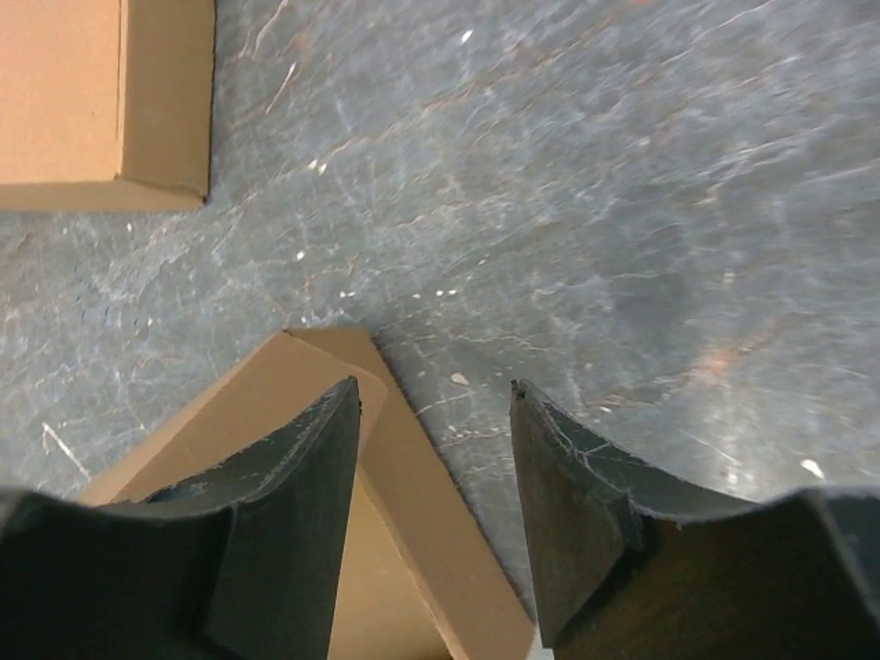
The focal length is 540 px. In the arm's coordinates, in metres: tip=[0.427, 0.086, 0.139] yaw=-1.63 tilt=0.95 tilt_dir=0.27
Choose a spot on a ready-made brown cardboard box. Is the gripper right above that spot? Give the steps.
Ready-made brown cardboard box: at (426, 594)
Where the gripper would land: (540, 363)
Offset right in the image ~ -0.033 m
Offset up in the image ~ -0.095 m
Image right, in the arm's axes = (cos(yaw), sin(yaw)) = (cos(-1.63), sin(-1.63)) = (-0.059, -0.998)
Image up, in the arm's axes = (-sin(yaw), cos(yaw)) = (0.998, -0.059)
Move = offset right * image right + offset up * image up = -0.033 * (-0.059, -0.998) + (-0.095) * (0.998, -0.059) = (-0.093, 0.039) m
Target = tip + move = (0.427, 0.086) + (-0.093, 0.039) = (0.334, 0.125) m
Length of the move = sqrt((-0.093)**2 + 0.039**2) = 0.101 m
Lined up (within 0.02 m)? 0.101 >= 0.02, so no
